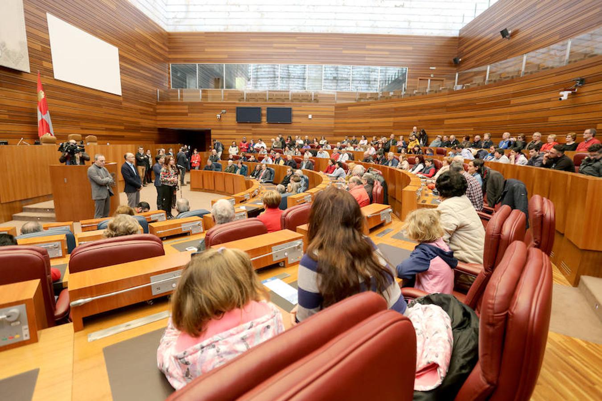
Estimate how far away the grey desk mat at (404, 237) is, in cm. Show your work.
Endpoints: (391, 236), (415, 242)
Actual size ~ 21.5 cm
Apparent size = sqrt((415 - 391)**2 + (242 - 236)**2) = 25 px
Focal length ~ 320 px
Depth = focal length * actual size / apparent size = 320 * 21.5 / 25 = 275.2 cm
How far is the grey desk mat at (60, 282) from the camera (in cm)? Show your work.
Endpoints: (59, 264), (60, 292)
Actual size ~ 18.6 cm
Apparent size = sqrt((60 - 59)**2 + (292 - 264)**2) = 28 px
Depth = focal length * actual size / apparent size = 320 * 18.6 / 28 = 212.6 cm
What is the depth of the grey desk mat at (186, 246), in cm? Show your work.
Endpoints: (170, 245), (202, 240)
Actual size ~ 26.7 cm
Apparent size = sqrt((202 - 170)**2 + (245 - 240)**2) = 32 px
Depth = focal length * actual size / apparent size = 320 * 26.7 / 32 = 267.0 cm
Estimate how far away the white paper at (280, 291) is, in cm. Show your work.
Endpoints: (263, 280), (298, 301)
Actual size ~ 22.0 cm
Apparent size = sqrt((298 - 263)**2 + (301 - 280)**2) = 41 px
Depth = focal length * actual size / apparent size = 320 * 22.0 / 41 = 171.7 cm
